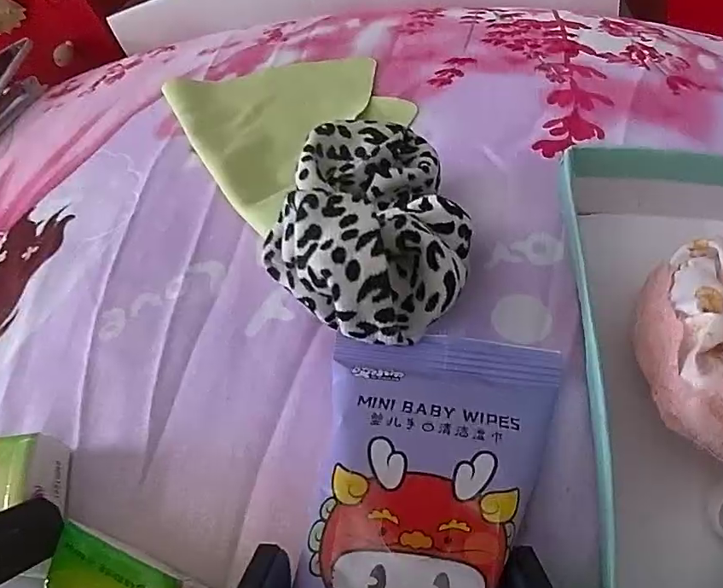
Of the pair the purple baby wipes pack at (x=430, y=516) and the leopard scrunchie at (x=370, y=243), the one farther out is the leopard scrunchie.
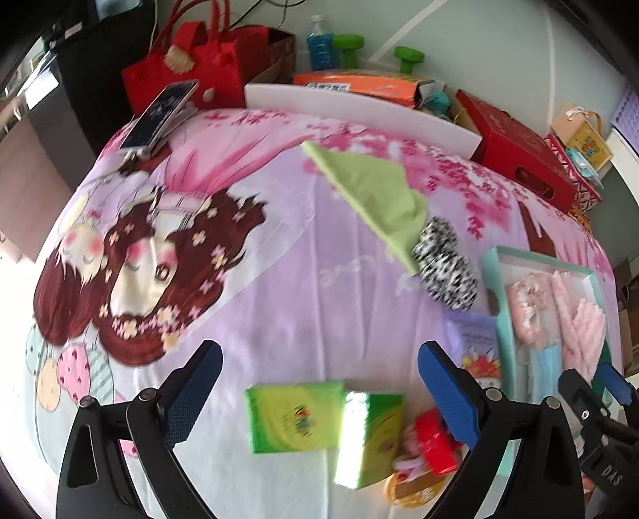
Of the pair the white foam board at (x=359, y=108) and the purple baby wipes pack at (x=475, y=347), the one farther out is the white foam board.
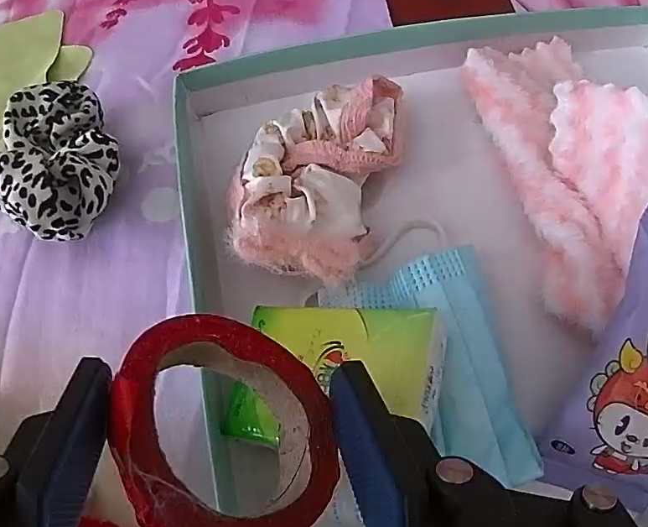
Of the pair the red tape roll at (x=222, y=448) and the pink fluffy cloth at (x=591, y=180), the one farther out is the pink fluffy cloth.
